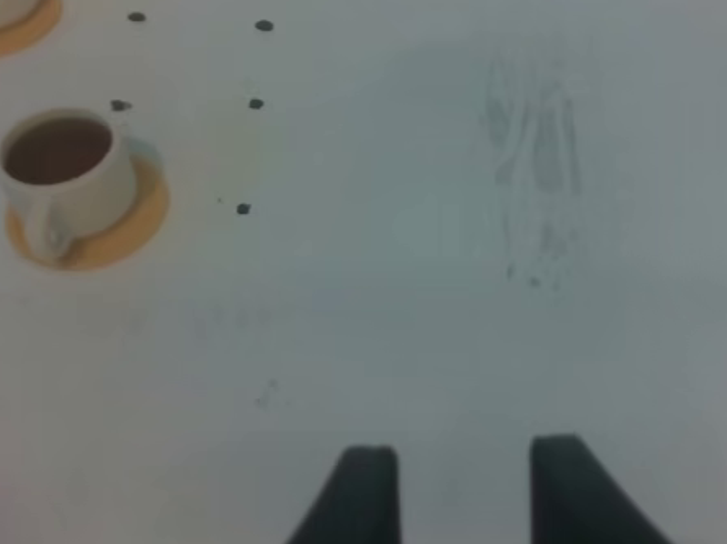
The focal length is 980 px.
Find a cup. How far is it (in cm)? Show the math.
Location: (66, 169)
Edges: (42, 113), (94, 234)
Size in the image = sqrt((94 - 42)^2 + (234 - 113)^2) = 132 px
Physical size: about 6.3 cm
Depth = focal length * physical size / size in the image = 980 * 6.3 / 132 = 46.8 cm
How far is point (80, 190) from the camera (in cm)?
42.5
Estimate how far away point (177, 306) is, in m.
0.43
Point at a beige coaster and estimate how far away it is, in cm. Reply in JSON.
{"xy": [92, 254], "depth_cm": 44.6}
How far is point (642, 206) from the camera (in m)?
0.46
